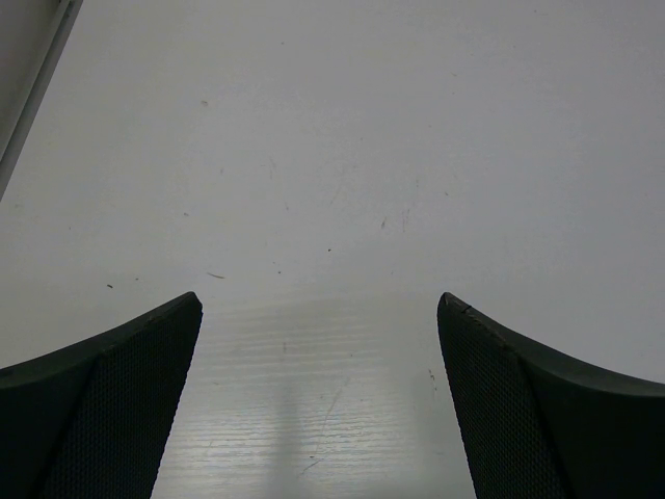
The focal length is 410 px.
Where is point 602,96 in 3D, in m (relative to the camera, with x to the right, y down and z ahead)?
(0.208, -0.121, 0.312)

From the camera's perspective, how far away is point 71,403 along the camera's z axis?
0.249 feet

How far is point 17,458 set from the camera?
0.064 m

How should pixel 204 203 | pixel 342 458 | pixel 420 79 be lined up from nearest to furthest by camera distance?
1. pixel 342 458
2. pixel 204 203
3. pixel 420 79

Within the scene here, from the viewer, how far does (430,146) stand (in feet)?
0.987

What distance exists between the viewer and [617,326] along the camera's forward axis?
225mm

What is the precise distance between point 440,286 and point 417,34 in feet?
0.817

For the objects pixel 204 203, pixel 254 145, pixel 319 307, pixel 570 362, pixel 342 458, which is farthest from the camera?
pixel 254 145

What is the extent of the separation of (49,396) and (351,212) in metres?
0.223

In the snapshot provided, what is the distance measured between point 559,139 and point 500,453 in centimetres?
27.1

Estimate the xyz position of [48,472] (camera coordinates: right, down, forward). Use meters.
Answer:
(-0.050, 0.039, 0.071)

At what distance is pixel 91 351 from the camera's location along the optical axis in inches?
3.54

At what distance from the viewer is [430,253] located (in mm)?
258

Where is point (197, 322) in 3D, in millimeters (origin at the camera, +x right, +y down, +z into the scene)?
(-48, 25, 147)

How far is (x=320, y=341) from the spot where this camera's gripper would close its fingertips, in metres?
0.093

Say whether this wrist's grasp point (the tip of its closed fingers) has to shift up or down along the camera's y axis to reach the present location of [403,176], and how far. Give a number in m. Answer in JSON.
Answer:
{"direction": "up", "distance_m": 0.071}

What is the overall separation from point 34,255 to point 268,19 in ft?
0.973

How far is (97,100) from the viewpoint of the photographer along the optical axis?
35.9cm

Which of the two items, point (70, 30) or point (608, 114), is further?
point (70, 30)

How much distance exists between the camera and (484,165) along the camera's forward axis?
288 millimetres

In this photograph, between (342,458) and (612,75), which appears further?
(612,75)

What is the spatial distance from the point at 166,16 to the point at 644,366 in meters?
0.497

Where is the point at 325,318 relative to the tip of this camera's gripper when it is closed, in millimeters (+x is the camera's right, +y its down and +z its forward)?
(2, 22, 93)

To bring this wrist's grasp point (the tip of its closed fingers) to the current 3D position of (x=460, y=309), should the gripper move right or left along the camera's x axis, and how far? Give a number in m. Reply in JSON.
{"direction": "right", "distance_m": 0.045}

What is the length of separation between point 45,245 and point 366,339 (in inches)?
9.24

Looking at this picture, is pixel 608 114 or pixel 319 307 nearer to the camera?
pixel 319 307

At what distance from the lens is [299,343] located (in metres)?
0.236
